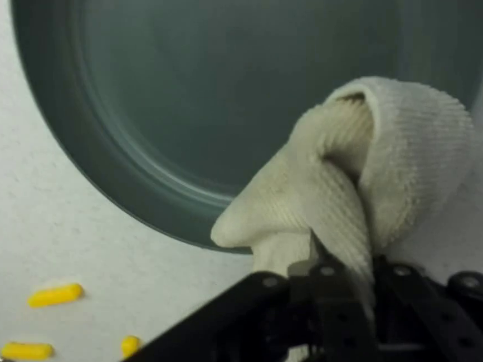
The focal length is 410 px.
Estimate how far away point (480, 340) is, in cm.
8.9
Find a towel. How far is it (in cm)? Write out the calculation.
Pixel: (414, 162)
Edge pixels: (289, 136), (410, 227)
Span in pixels = sqrt((410 - 289)**2 + (227 - 136)**2) = 151 px
True span ~ 5.5 cm
Distance from the camera = focal length * true span / span in pixels = 410 * 5.5 / 151 = 14.9 cm
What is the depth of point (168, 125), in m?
0.27
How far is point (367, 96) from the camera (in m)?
0.14
